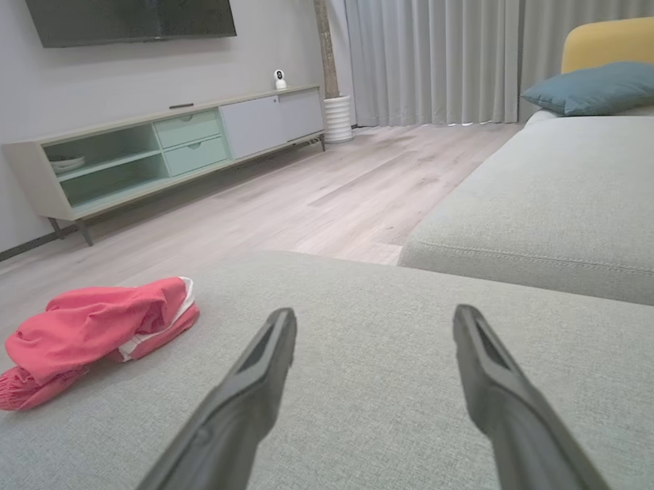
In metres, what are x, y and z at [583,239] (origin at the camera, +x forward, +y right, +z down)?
(0.526, 0.367, -0.010)

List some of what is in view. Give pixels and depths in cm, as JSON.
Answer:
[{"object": "teal pillow", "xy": [610, 86], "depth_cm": 133.4}, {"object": "TV cabinet", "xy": [162, 149], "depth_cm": 224.7}, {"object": "garment", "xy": [91, 338], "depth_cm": 38.3}]

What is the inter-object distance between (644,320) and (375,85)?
4.107m

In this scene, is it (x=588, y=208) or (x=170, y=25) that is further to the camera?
(x=170, y=25)

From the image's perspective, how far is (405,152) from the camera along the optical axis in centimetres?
286.1

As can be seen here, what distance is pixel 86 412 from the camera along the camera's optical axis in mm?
348

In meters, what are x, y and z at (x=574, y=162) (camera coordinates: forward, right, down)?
(0.797, 0.524, -0.177)

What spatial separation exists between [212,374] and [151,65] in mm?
2610

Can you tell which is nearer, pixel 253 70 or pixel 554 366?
pixel 554 366

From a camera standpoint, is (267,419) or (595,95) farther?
(595,95)

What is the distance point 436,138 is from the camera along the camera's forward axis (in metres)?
3.201

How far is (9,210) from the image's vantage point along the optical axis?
79.63 inches

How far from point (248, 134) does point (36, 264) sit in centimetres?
138.9

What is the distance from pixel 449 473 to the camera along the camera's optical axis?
0.216 meters

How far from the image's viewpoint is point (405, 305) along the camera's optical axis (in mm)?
401

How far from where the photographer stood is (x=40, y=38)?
78.74 inches

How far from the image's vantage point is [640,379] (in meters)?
0.249

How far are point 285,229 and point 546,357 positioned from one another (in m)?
1.550
